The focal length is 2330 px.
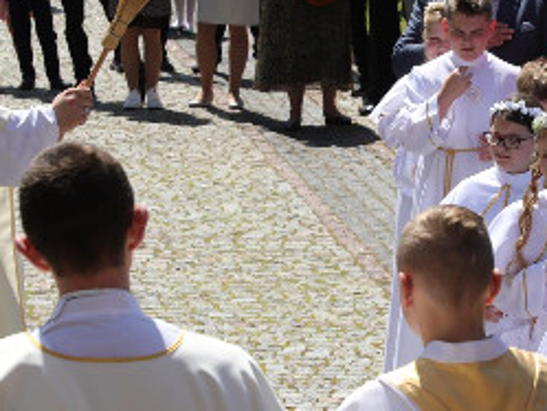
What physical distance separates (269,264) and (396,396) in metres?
7.63

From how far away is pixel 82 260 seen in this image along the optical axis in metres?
5.06

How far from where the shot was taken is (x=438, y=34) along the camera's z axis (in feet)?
33.6

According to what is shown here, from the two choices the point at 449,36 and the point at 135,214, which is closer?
the point at 135,214

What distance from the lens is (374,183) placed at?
15.4m

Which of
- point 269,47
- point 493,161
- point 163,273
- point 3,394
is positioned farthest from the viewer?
point 269,47

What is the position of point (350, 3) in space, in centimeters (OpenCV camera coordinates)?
(60, -158, 1827)

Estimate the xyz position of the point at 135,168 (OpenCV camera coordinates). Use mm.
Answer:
(-945, -255, 16048)

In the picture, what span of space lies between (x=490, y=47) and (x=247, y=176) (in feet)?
16.8

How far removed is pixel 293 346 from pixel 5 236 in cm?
370

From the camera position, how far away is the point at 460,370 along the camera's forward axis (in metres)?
5.54

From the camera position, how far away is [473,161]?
9726mm

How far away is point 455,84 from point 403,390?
13.4 feet

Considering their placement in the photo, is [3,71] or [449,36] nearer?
[449,36]

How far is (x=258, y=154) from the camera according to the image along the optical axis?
16.5 metres

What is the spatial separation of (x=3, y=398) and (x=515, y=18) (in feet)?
21.2

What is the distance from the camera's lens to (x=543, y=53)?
36.1 ft

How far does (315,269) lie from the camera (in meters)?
13.1

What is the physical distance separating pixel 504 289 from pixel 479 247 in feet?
8.46

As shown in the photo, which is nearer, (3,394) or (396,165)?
(3,394)

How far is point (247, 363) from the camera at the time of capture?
201 inches

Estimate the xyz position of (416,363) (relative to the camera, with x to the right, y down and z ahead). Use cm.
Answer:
(34, 38, 562)

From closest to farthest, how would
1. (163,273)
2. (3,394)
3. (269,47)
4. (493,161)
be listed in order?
(3,394), (493,161), (163,273), (269,47)
